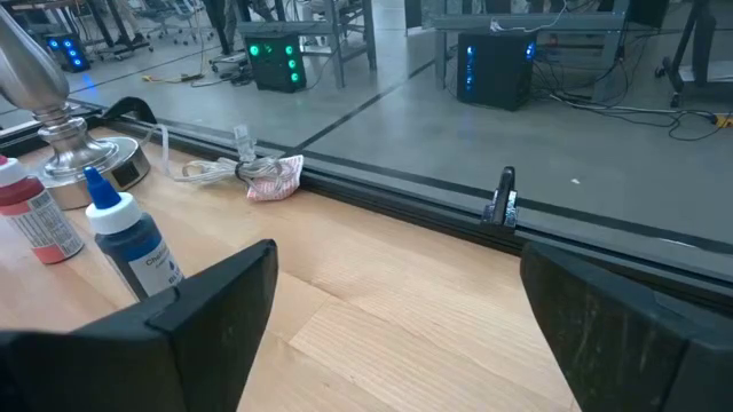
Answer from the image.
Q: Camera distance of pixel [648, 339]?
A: 0.065 meters or so.
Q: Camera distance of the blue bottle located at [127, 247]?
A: 0.234 meters or so.
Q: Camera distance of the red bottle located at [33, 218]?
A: 0.322 meters or so.
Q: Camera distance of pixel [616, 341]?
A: 0.072 meters or so.
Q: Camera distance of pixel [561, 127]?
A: 2.237 meters or so.
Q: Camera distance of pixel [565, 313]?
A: 0.087 meters or so.
